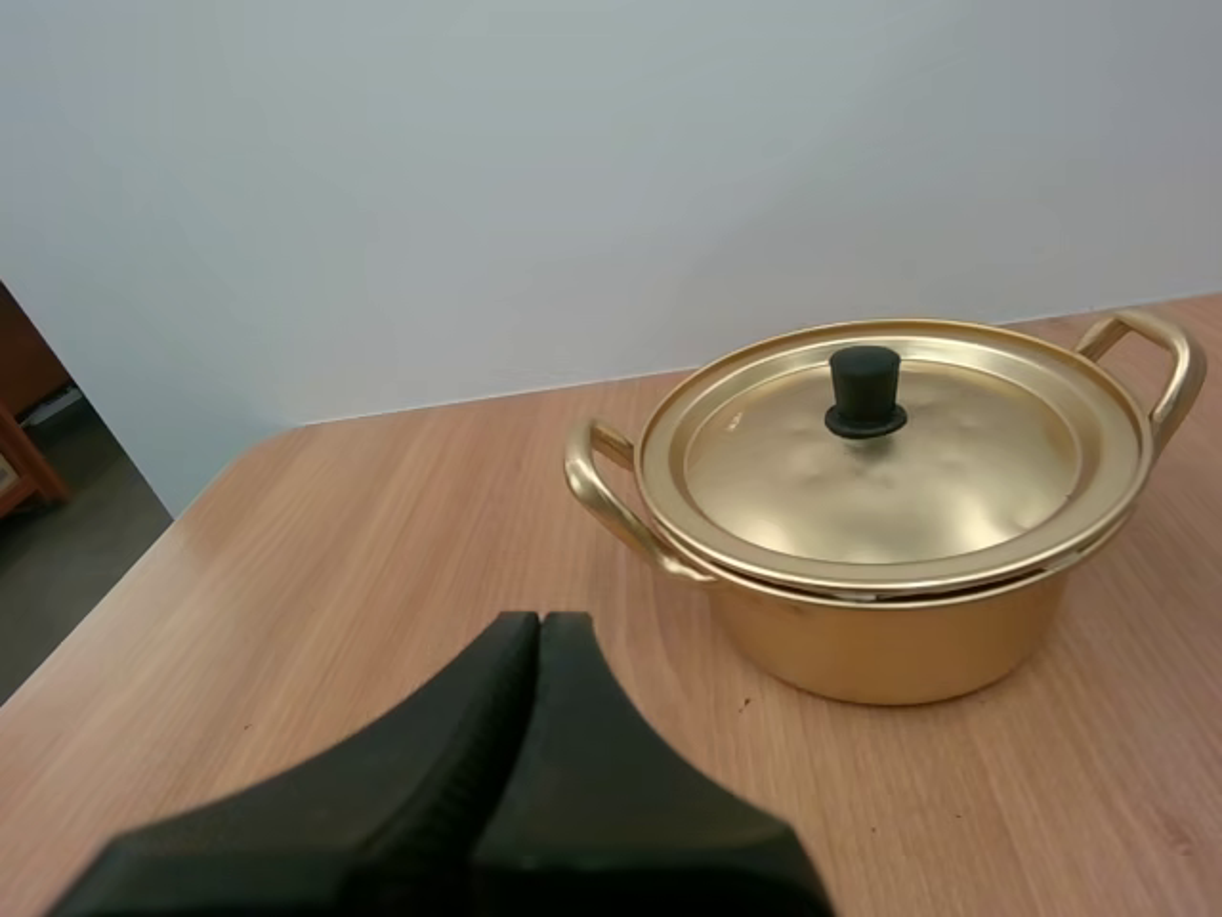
is the pot @ (884, 495) thinner than 20 centimeters across
Answer yes or no. Yes
how far is the knob @ (863, 411) from the pot @ (884, 495) in real life They're about 3.5 centimeters apart.
what is distance of the pot @ (884, 495) to the camera Maybe 23.4 centimeters.
